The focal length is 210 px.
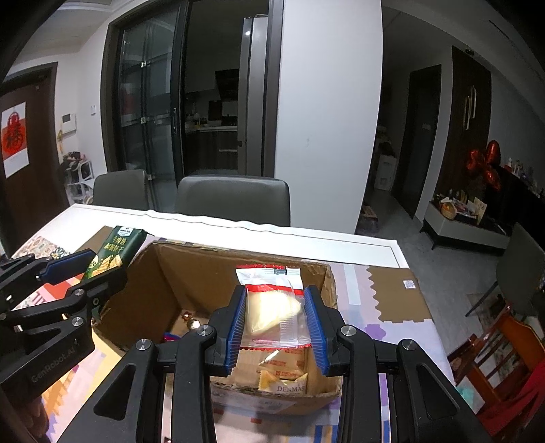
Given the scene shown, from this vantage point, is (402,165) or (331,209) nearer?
(331,209)

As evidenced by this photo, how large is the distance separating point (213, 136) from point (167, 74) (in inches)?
79.21

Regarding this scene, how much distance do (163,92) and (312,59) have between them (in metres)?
1.106

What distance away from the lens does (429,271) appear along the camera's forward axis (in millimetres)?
1517

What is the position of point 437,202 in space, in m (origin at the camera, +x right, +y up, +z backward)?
(1.747, 0.351, -1.765)

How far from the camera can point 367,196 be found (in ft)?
9.367

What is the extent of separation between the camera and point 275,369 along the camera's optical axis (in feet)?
0.752

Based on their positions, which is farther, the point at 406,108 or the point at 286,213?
the point at 406,108

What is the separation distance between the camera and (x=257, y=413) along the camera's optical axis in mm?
199

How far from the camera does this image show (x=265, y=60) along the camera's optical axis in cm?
96.5

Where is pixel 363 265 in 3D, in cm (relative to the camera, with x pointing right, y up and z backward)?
(21.0, -7.4, -46.6)

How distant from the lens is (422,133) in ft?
6.792

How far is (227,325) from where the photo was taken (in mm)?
78

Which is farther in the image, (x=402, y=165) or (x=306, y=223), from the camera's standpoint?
(x=402, y=165)

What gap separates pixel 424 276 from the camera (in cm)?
146.2

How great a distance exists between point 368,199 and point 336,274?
2663mm

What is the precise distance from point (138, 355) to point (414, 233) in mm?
2597
